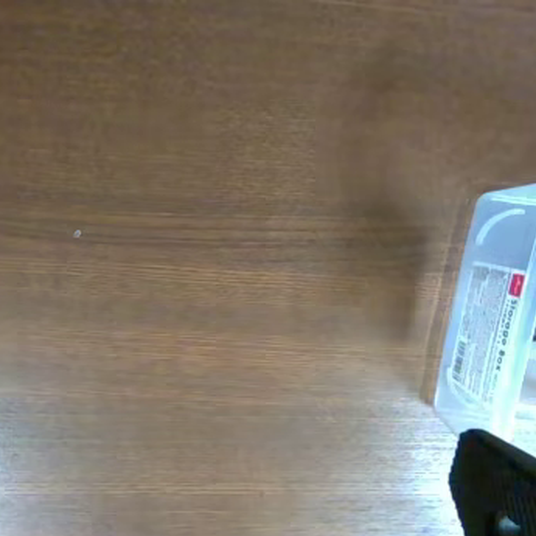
Where does the printed label seen at (x=493, y=292) sit laterally compared with the fingertips in inches? Answer in a sentence.
Answer: The off-center distance of the printed label seen at (x=493, y=292) from the gripper centerline is 6.4 in right.
Would the hand remain short of the printed label seen at (x=493, y=292) following a 12 in forward move along its axis?
Answer: No
